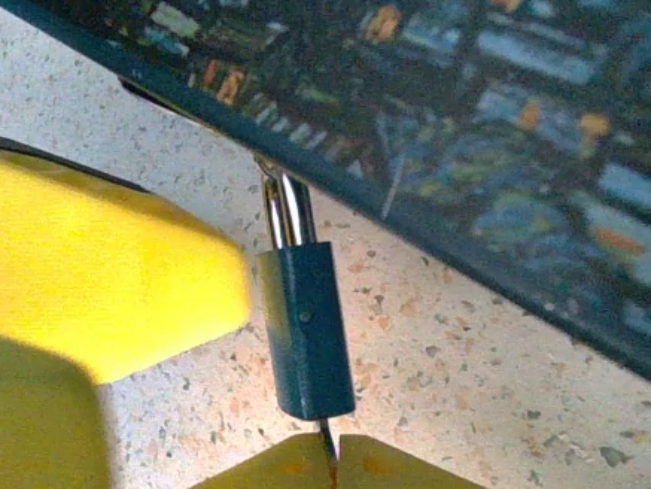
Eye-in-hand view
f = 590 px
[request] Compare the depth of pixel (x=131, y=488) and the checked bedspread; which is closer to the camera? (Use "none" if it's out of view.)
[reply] none
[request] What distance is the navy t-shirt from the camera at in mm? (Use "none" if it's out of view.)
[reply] none
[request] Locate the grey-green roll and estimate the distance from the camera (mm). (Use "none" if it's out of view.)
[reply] none
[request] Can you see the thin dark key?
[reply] Yep
